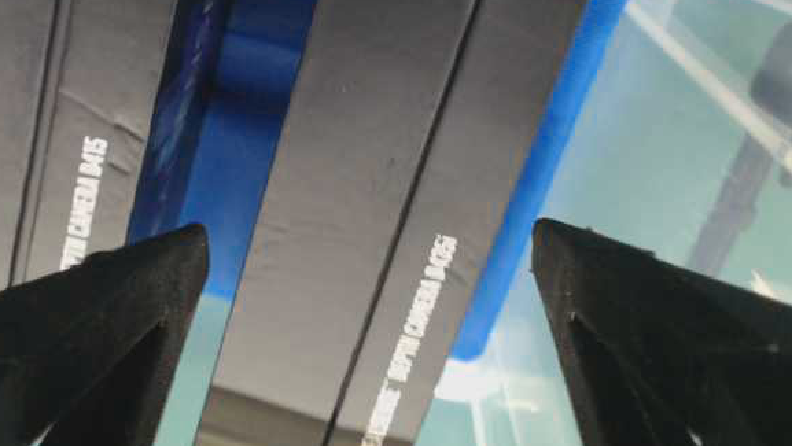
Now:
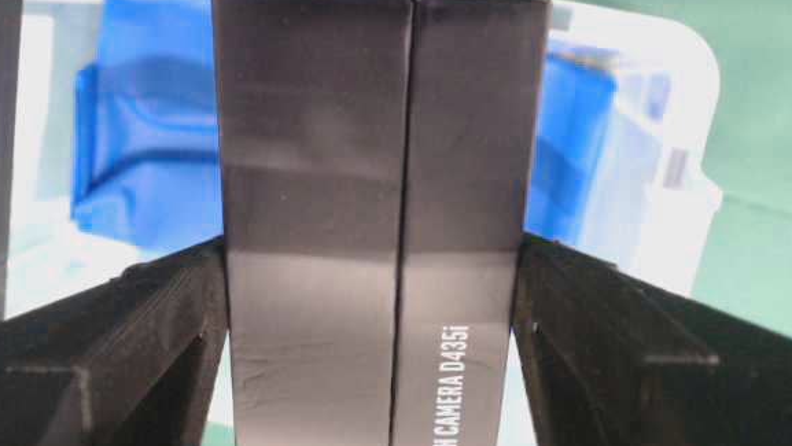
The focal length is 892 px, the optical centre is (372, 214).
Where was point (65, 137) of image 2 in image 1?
out of view
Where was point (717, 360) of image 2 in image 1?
on the gripper
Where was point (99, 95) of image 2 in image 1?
out of view
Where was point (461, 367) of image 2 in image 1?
moved
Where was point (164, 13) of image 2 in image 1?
out of view
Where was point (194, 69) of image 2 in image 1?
out of view
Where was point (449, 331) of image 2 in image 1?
moved
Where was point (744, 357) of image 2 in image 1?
on the gripper
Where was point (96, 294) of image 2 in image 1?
on the gripper
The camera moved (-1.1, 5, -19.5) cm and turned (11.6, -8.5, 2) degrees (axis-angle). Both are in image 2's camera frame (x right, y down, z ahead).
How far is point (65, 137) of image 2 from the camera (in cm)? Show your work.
Same point in image 1: out of view, so can't triangulate
Depth ≈ 52.7 cm
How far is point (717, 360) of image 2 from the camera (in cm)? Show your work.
Same point in image 1: it moves with the camera, so can't triangulate
Depth ≈ 9.2 cm
